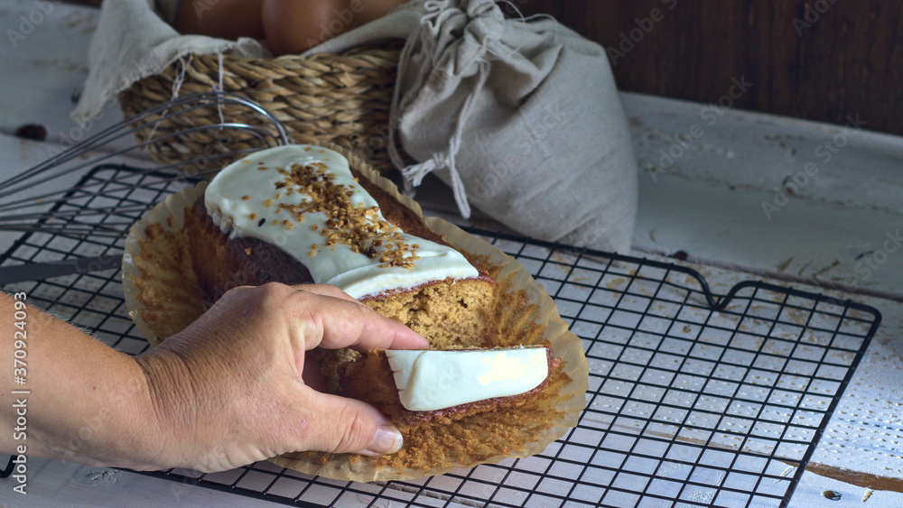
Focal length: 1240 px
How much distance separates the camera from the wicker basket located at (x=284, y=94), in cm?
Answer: 76.2 cm
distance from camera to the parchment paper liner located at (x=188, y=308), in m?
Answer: 0.688 m
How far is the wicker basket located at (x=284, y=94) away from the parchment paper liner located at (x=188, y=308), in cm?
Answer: 15.4 cm
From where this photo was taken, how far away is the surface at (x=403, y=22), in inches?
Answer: 30.3 in
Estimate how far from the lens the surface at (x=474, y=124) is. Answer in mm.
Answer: 771 mm
